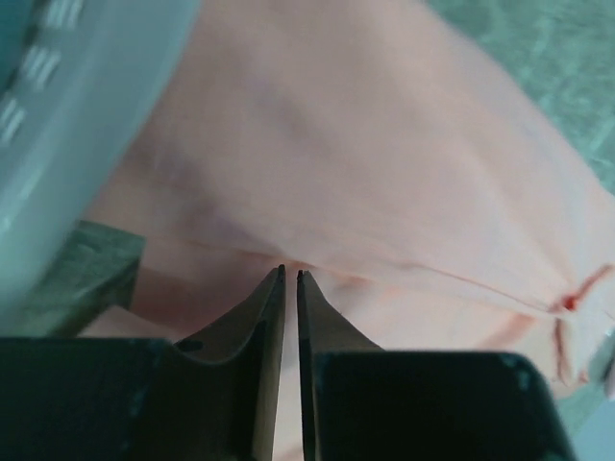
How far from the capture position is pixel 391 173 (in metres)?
0.20

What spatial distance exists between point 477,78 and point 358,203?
94mm

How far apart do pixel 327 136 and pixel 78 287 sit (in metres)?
0.12

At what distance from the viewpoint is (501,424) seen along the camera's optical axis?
0.03 m

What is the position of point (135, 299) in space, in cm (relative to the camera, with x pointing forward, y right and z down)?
(16.0, -7.3, 2.8)

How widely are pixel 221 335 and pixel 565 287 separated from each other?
415 millimetres

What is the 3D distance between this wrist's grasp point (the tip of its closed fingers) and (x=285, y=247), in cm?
4.0

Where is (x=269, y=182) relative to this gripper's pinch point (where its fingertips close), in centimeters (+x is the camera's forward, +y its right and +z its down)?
(1.9, -1.0, -4.0)

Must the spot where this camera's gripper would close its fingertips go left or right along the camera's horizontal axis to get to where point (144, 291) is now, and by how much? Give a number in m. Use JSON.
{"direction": "left", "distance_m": 0.063}

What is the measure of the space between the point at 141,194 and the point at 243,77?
0.195 feet

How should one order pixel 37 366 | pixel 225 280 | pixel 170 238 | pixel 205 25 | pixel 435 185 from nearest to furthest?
pixel 37 366 < pixel 205 25 < pixel 170 238 < pixel 225 280 < pixel 435 185

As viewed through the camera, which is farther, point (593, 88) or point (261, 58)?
point (593, 88)

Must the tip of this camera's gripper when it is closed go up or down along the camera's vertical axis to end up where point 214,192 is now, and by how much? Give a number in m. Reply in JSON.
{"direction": "up", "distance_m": 0.035}

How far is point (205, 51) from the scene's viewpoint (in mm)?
133

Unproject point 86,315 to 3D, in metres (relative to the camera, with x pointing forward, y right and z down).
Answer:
(0.153, -0.090, 0.034)

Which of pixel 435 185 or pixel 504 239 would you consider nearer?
pixel 435 185

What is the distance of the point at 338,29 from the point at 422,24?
46 mm

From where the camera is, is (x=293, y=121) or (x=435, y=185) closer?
(x=293, y=121)

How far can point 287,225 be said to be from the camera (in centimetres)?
18.3

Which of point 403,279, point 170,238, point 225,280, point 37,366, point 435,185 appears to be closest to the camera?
point 37,366

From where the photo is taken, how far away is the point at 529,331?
0.38 m

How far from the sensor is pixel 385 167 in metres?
0.20

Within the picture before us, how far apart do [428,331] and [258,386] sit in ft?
0.80

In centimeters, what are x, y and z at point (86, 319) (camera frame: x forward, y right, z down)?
(15.3, -9.1, 3.6)

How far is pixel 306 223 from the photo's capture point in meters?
0.19

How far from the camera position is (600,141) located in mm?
294

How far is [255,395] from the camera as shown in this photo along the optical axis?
6.3cm
